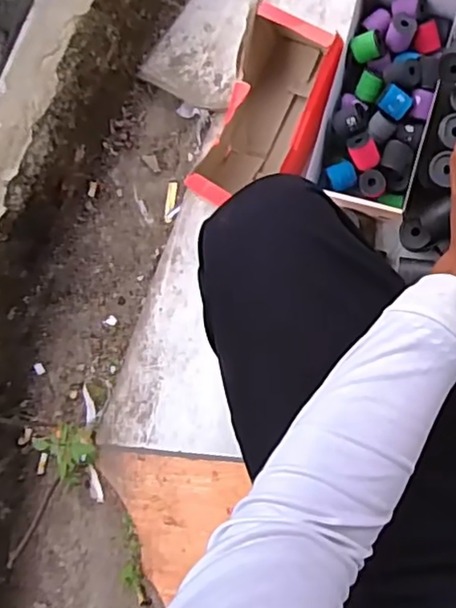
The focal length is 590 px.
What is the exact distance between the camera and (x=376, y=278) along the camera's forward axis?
18.21 inches

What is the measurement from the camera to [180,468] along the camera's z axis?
2.949 ft

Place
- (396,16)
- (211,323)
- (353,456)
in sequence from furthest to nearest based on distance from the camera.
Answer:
(396,16) > (211,323) > (353,456)

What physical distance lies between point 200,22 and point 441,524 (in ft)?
2.60

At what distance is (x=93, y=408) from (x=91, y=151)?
1.285ft

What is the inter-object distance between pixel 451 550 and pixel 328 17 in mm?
725

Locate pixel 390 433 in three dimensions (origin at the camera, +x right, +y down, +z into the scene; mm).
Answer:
(112, 89, 393)

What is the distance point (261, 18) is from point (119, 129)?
29.4 cm

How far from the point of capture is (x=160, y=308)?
0.91 meters

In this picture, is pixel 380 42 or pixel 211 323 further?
pixel 380 42

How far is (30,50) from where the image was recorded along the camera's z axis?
85.0cm

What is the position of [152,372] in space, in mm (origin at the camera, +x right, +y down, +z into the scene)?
(-105, 102, 911)

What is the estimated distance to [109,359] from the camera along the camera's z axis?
3.123 feet

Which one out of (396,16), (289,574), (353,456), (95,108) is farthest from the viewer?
(95,108)

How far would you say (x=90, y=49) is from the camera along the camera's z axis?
33.78 inches

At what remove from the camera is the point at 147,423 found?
35.89 inches

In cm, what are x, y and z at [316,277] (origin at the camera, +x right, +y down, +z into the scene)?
(7.0, -2.0, 45.7)

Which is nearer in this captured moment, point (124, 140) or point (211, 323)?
point (211, 323)

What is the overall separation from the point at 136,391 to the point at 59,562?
1.016 feet

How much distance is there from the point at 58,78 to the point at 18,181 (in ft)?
0.48

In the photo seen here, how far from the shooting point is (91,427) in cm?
94.9

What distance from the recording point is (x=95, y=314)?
98.4cm

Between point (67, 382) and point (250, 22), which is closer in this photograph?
point (250, 22)
